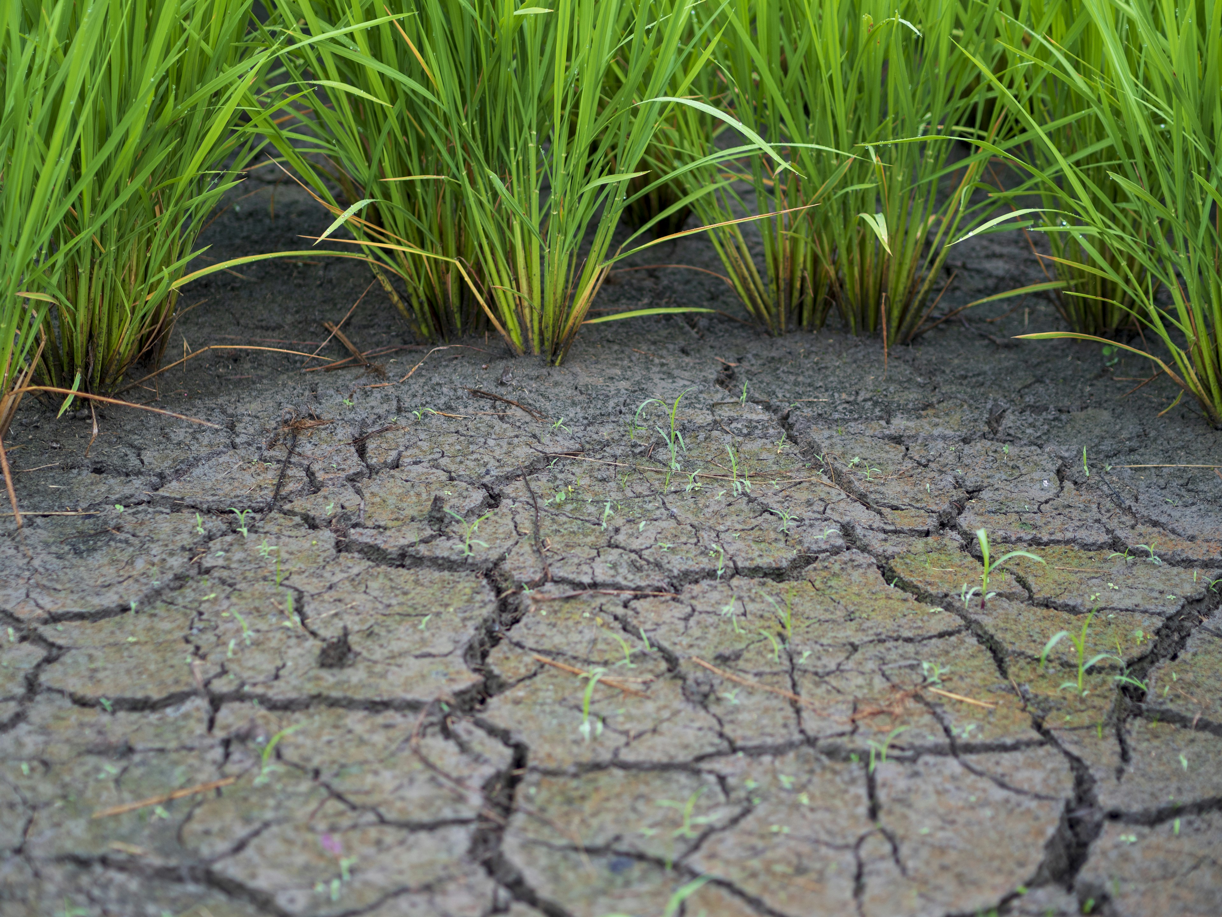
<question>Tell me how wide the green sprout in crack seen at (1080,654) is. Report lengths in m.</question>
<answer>0.045</answer>
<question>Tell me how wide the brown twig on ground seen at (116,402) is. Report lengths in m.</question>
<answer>0.003</answer>
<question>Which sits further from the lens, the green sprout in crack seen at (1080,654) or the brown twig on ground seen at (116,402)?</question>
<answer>brown twig on ground</answer>
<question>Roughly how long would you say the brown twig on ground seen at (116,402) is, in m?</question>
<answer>0.125</answer>
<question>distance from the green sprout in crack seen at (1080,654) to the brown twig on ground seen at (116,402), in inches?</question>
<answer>24.0</answer>
